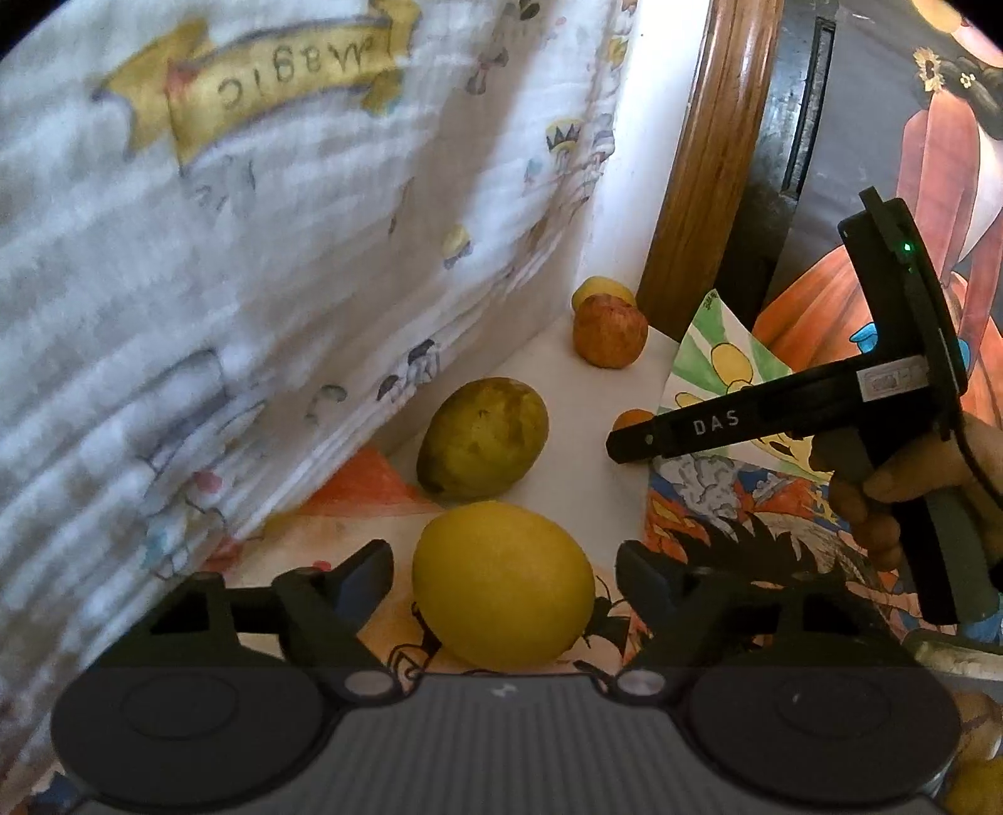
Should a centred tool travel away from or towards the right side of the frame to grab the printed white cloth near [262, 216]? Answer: Away from.
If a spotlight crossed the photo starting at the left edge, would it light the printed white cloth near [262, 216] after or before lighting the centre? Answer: Before.
